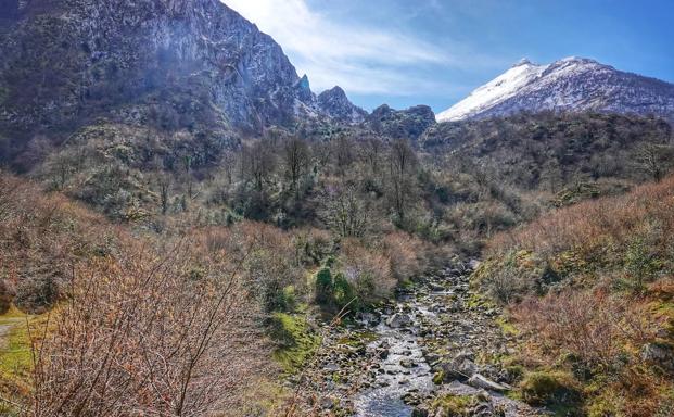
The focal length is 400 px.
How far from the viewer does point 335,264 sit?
104 ft

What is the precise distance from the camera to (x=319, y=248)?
38.8 m

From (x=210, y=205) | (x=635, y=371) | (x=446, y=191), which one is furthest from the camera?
(x=446, y=191)

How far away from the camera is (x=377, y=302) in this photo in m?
30.4

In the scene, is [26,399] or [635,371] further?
[635,371]

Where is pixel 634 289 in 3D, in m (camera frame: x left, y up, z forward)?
(-13.52, -3.68, 18.41)

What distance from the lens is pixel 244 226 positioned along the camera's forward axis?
38281mm

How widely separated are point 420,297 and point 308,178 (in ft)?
120

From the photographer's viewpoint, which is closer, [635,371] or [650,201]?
[635,371]

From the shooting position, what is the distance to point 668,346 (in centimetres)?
1437

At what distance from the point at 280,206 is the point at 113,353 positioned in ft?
183

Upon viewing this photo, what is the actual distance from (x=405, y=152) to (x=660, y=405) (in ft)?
210

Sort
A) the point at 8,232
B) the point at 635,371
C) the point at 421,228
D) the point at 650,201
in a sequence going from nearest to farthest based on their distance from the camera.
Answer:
the point at 635,371, the point at 8,232, the point at 650,201, the point at 421,228

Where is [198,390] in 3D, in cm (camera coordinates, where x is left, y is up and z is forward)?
(193, -253, 563)

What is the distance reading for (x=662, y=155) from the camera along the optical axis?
206 ft

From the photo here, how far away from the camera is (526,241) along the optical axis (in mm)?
32562

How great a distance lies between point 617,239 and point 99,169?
67779 mm

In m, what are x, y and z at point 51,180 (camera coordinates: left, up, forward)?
(39.71, 3.85, 56.31)

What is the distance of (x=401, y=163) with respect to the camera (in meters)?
72.2

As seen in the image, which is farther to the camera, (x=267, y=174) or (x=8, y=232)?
(x=267, y=174)

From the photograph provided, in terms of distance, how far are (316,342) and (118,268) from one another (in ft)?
52.1

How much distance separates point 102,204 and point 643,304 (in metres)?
57.4

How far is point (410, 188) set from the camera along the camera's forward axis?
2470 inches
